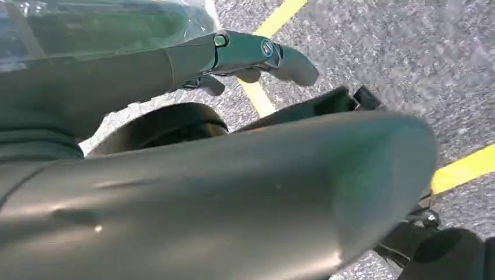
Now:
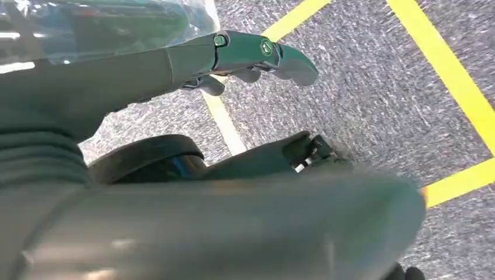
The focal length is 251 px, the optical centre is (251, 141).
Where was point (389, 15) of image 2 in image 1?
out of view
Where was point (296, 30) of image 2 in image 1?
out of view
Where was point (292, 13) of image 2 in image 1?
out of view
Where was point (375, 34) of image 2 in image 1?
out of view
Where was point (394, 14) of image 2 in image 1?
out of view
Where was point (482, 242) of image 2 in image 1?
out of view
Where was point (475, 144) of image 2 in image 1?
out of view
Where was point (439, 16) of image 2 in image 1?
out of view
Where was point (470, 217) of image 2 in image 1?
out of view
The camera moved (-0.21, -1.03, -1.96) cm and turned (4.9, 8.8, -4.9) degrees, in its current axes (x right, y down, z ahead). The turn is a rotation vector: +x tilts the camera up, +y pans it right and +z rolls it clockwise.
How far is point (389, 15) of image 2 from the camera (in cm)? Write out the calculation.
Match in image 1: out of view, so can't triangulate
Depth by eye ≈ 52.3 cm
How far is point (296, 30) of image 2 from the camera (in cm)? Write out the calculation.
Match in image 1: out of view, so can't triangulate
Depth by eye ≈ 59.7 cm
